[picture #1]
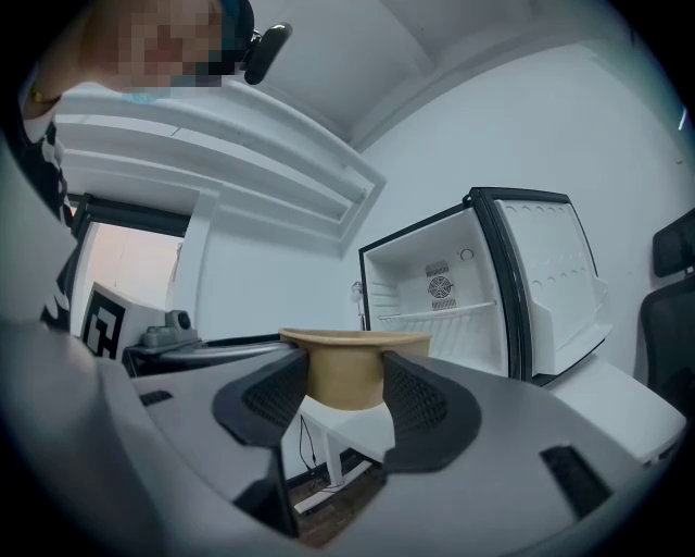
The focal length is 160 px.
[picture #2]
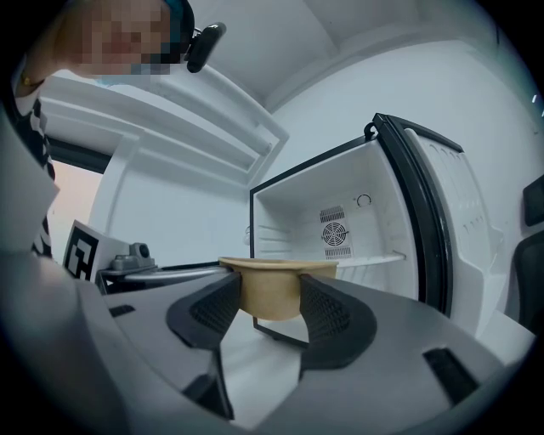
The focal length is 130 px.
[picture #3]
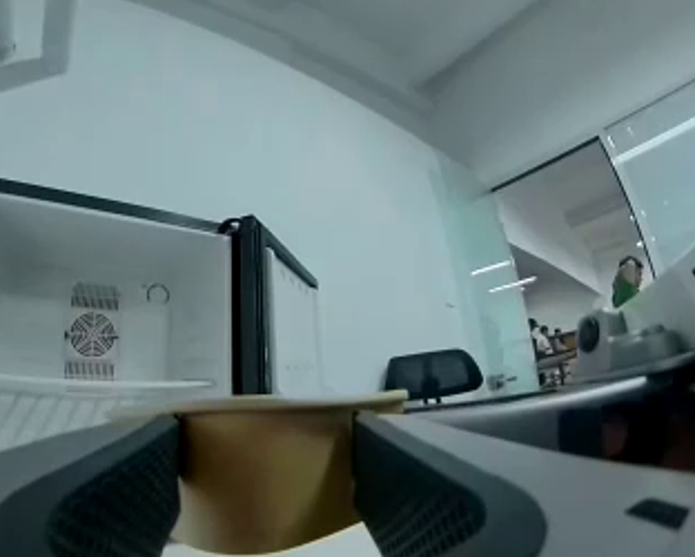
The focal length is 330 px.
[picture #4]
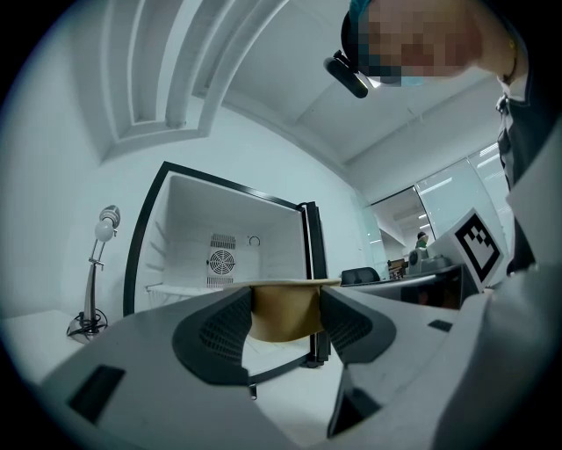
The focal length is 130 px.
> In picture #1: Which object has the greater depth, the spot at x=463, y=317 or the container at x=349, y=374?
the spot at x=463, y=317
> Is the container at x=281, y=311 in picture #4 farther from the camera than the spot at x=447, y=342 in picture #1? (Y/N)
N
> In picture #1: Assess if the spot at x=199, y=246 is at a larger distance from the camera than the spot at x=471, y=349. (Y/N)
Y
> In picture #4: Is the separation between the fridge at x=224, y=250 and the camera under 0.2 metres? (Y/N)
N
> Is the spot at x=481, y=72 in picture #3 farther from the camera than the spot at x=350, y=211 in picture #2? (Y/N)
Y
